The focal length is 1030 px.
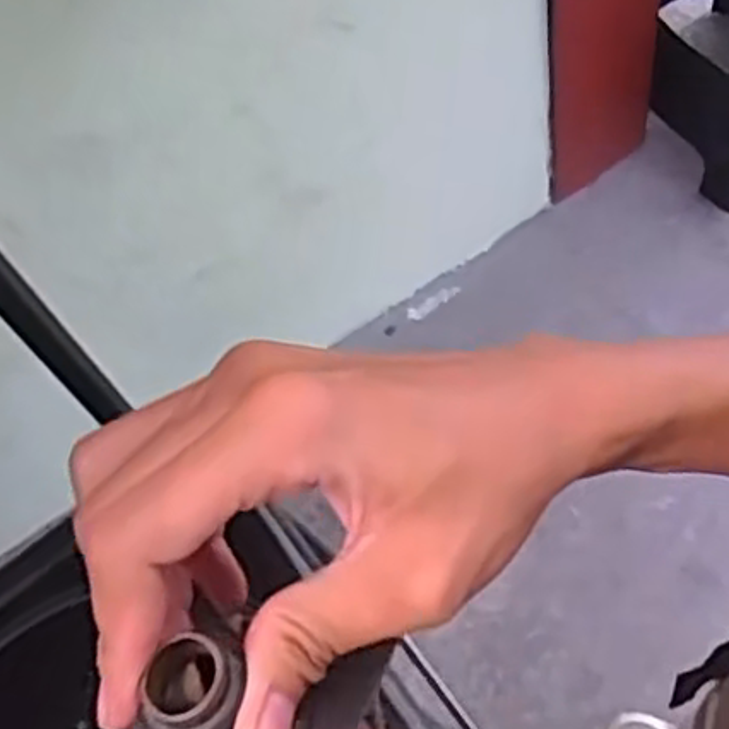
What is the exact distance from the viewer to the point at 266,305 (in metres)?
1.478

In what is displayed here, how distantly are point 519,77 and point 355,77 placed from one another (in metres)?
0.306

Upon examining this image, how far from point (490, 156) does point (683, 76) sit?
12.66 inches

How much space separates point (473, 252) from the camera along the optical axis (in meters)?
1.635

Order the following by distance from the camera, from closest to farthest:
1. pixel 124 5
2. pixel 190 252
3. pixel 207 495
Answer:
pixel 207 495
pixel 124 5
pixel 190 252

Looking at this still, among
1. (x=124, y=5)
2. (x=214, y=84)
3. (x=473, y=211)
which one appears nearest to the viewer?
(x=124, y=5)

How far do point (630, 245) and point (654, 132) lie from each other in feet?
0.698

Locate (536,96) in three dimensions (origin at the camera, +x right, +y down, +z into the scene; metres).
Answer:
(0.251, -0.391, 1.453)

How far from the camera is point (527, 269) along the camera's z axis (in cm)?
162.4

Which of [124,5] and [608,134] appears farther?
[608,134]

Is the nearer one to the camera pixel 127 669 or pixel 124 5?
pixel 127 669

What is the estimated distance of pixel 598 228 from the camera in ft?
5.386

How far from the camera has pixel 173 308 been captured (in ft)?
4.456

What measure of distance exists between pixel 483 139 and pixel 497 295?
0.860 ft

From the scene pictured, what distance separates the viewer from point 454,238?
1605mm

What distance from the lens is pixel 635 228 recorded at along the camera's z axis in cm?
163.4

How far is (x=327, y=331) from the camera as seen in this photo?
160.4 centimetres

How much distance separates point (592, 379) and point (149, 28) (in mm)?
797

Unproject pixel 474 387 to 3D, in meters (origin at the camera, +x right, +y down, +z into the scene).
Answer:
(0.029, 0.005, 0.275)

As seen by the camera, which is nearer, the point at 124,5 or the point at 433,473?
the point at 433,473

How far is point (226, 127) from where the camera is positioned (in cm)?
115.7

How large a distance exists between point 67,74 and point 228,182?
30.2 centimetres

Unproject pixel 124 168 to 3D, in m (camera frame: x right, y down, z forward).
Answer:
(-0.255, -0.213, 1.110)
